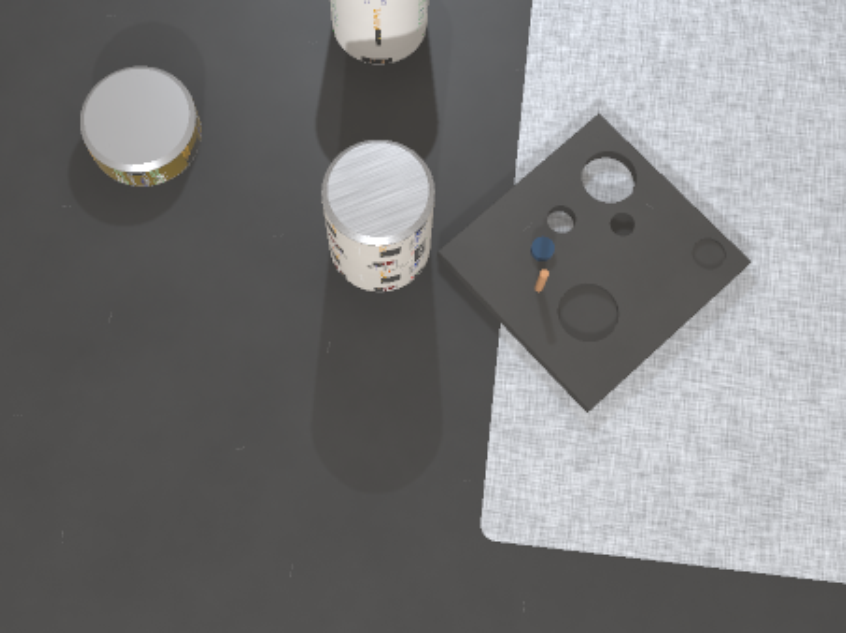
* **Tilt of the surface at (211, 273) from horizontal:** 0 degrees
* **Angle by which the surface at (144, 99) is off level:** 0 degrees
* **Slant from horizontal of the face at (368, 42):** 90 degrees
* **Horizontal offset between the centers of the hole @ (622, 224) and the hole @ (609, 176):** 3.8 cm
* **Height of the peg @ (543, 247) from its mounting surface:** 0.7 cm
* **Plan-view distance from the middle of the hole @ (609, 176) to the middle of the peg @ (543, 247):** 7.8 cm
